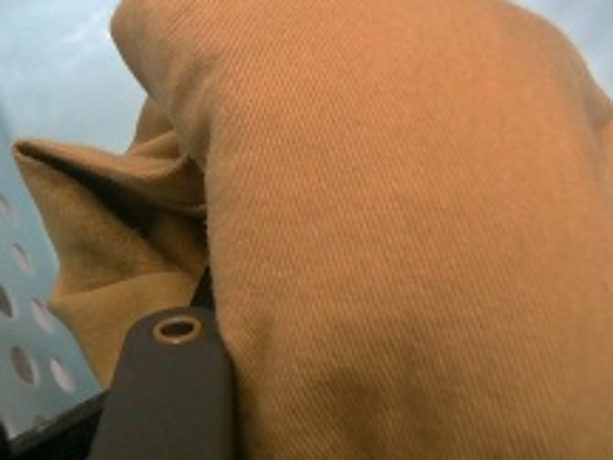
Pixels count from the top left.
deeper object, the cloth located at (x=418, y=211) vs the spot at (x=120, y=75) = the spot at (x=120, y=75)
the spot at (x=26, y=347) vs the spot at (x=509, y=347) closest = the spot at (x=509, y=347)
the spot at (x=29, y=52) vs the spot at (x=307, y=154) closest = the spot at (x=307, y=154)
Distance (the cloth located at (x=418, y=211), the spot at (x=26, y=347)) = 89 mm
